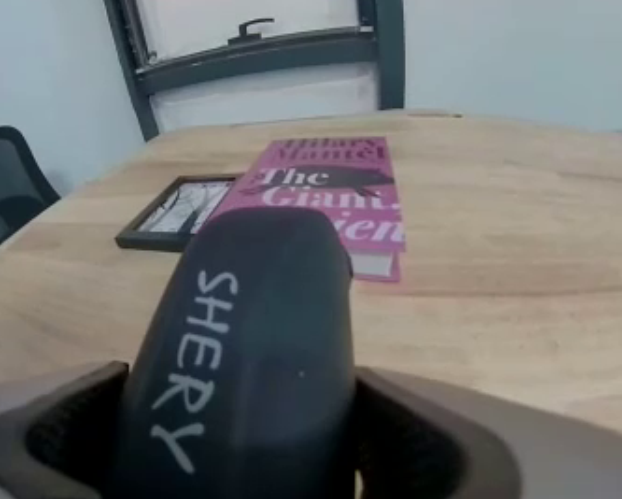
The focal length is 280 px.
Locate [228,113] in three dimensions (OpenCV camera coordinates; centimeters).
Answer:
(-29.4, -52.0, 96.5)

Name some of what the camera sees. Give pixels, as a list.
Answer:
- black glasses case (238, 408)

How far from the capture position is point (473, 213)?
27.6 cm

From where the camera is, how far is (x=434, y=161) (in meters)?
0.38

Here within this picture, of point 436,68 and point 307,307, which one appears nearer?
point 307,307

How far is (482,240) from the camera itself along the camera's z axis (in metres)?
0.24

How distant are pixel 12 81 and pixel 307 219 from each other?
132.6 centimetres

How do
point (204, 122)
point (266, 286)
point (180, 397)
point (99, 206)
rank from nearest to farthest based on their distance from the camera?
point (180, 397) < point (266, 286) < point (99, 206) < point (204, 122)

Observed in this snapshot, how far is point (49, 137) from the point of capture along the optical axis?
2.356 feet

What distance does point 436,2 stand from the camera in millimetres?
674

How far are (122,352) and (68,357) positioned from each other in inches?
1.88

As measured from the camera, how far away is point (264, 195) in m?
0.26

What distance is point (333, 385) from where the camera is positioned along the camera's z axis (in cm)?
10.4

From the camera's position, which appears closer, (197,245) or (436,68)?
(197,245)

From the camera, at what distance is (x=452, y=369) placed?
0.511 feet

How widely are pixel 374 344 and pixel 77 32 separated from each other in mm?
1134

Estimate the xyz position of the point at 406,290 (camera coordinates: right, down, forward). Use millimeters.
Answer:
(68, 29, 204)

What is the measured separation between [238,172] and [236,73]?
70.6 cm
